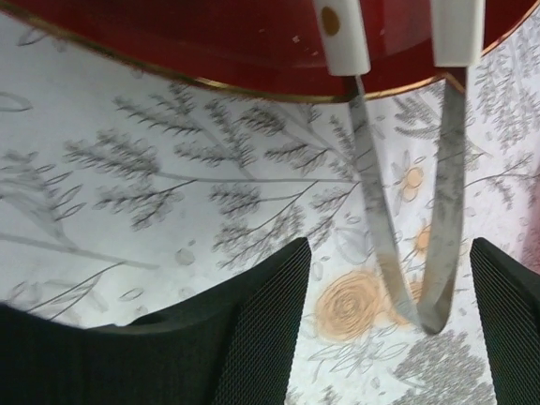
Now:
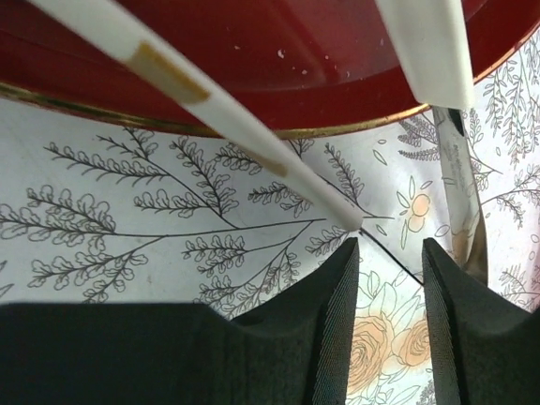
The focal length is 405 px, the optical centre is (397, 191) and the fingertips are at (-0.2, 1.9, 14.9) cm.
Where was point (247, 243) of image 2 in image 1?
[261, 193]
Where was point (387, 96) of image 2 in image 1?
[383, 76]
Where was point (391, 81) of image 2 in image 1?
[387, 63]
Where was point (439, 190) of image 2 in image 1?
[431, 166]
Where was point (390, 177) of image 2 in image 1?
[386, 150]
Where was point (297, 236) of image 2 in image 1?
[303, 193]
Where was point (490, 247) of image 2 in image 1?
[480, 224]
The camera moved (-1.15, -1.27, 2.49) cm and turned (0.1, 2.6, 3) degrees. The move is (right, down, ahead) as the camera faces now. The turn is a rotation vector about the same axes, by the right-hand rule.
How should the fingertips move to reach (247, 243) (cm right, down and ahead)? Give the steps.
In image 1: (261, 193)
Lens distortion: small
Corrected for the turn = (261, 193) rotated by (-0.1, -2.6, -3) degrees = (241, 201)
Shift in y = 201 − 243 = -42 px
Pixels from centre = 201 − 191 = 10 px
Depth = (focal length × move down − pixels from centre × move ahead) ÷ shift = (405 × (-1.27) − 10 × 2.49) ÷ (-42) = (-514.35 − 24.9) ÷ (-42) = -539.25 ÷ (-42) = 12.8 cm
Right of the camera = (x − centre x) × depth ÷ focal length = (247 − 397) × 12.8 ÷ 405 = -4.7 cm
Down from the camera = (y − centre y) × depth ÷ focal length = (243 − 191) × 12.8 ÷ 405 = 1.6 cm
From the fingertips = (right, down, depth) − fingertips = (-4.7, 1.6, 12.8) − (-0.2, 1.9, 14.9) = (-4.5, -0.3, -2.1) cm
Is that point where the fingertips would close? maybe
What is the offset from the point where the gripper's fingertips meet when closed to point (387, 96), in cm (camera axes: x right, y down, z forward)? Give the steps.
In image 1: (383, 76)
Lens distortion: small
Corrected for the turn = (383, 76) rotated by (-0.1, -2.6, -3) degrees = (359, 78)
Shift in x = 359 − 387 = -28 px
Pixels from centre = 359 − 397 = -38 px
Depth = (focal length × move right − pixels from centre × move ahead) ÷ shift = (405 × (-1.15) − (-38) × 2.49) ÷ (-28) = (-465.75 − (-94.62)) ÷ (-28) = -371.13 ÷ (-28) = 13.3 cm
Right of the camera = (x − centre x) × depth ÷ focal length = (387 − 397) × 13.3 ÷ 405 = -0.3 cm
Down from the camera = (y − centre y) × depth ÷ focal length = (96 − 191) × 13.3 ÷ 405 = -3.1 cm
From the fingertips = (right, down, depth) − fingertips = (-0.3, -3.1, 13.3) − (-0.2, 1.9, 14.9) = (-0.1, -5.0, -1.6) cm
Is that point where the fingertips would close? no
